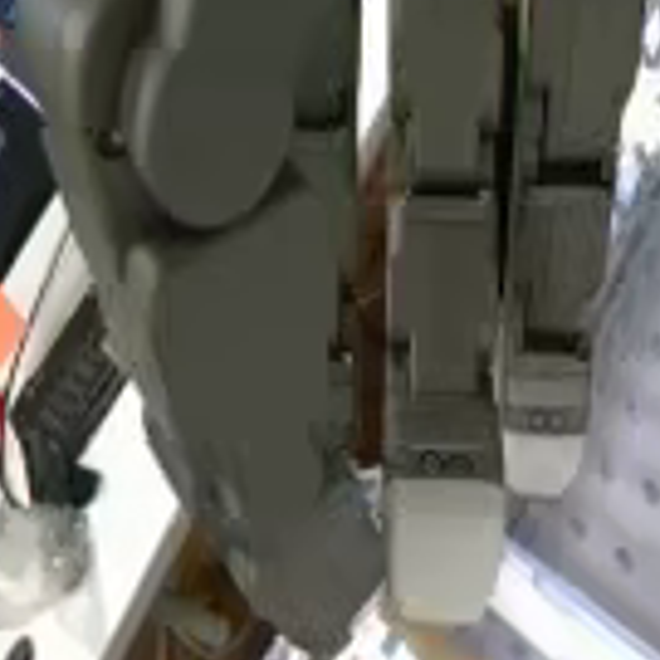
In this picture, how far from the camera is the spot at (x=613, y=310)? A rough figure will do. Tell me briefly. It's roughly 33 centimetres from the lens.
Please estimate how far the spot at (x=618, y=584) lies from the spot at (x=638, y=422). A rough figure will do. Tell me briefly. I'd say 6 centimetres.
Is the spot at (x=41, y=188) nearer to the camera than the spot at (x=618, y=584), or the other way round? Tell me briefly. The spot at (x=618, y=584) is closer to the camera.
